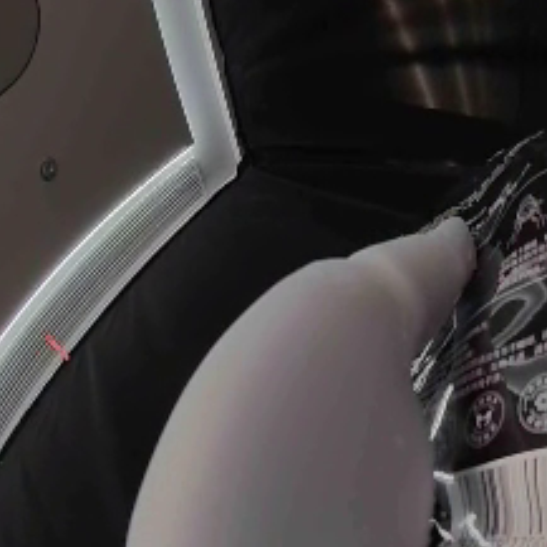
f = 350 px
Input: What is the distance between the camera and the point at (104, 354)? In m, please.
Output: It's roughly 1.147 meters from the lens.
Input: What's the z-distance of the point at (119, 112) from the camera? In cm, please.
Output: Approximately 122.7 centimeters.
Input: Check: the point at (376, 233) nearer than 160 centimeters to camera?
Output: yes
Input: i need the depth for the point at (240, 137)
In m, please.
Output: Maybe 1.603 meters.
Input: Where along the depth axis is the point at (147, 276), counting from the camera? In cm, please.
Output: 136.0 centimeters from the camera.
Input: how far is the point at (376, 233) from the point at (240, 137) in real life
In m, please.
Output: Close to 0.869 meters.
